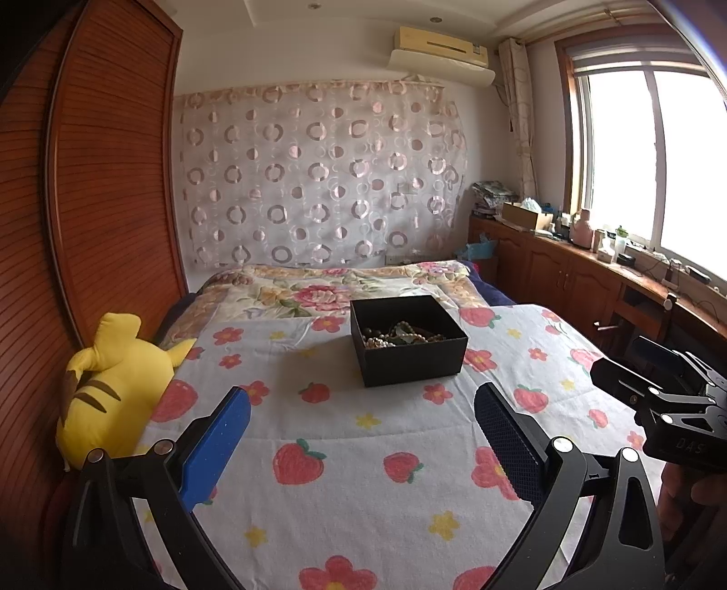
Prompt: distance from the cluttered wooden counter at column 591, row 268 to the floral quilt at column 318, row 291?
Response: 139.2 cm

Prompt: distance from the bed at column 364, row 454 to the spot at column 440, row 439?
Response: 7.7 cm

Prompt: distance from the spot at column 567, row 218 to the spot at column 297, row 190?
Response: 195.9 cm

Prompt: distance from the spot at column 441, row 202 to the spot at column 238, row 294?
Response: 171.9 cm

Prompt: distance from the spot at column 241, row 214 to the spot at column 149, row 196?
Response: 113.3 cm

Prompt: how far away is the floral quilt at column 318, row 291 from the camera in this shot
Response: 124.8 cm

